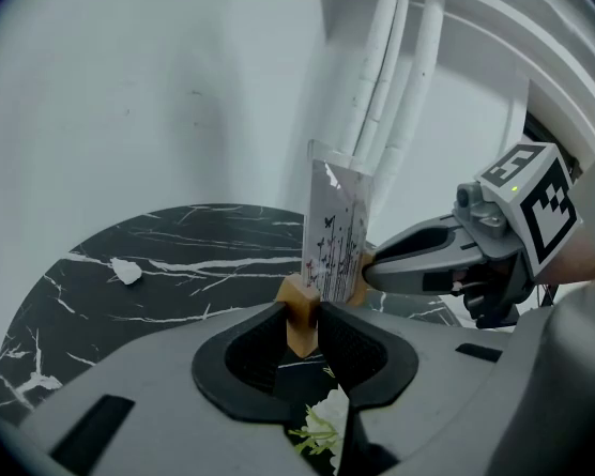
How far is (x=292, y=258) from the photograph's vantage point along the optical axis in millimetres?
315

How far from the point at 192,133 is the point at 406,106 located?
2.188 feet

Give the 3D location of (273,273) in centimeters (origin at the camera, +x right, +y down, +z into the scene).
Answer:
(-4.1, 6.0, 27.0)

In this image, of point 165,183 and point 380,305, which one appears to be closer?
point 380,305

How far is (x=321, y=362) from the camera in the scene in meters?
0.17

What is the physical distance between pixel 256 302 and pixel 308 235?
16.0 cm

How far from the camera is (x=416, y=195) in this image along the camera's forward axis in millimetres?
587

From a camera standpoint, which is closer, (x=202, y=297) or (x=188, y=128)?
(x=202, y=297)

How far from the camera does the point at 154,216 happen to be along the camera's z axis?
11.61 inches

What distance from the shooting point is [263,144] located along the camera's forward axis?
1.811 feet

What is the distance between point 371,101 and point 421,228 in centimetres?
57.9

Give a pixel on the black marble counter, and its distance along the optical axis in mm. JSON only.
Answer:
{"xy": [166, 262], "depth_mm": 218}

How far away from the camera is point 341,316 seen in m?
0.09

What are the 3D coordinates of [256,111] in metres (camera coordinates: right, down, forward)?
(-0.137, -0.415, 0.434)

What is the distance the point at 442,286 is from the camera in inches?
3.85

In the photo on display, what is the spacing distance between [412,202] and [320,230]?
705 mm

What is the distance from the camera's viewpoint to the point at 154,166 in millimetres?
265

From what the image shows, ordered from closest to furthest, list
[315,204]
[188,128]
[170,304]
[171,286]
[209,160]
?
[315,204], [170,304], [171,286], [188,128], [209,160]
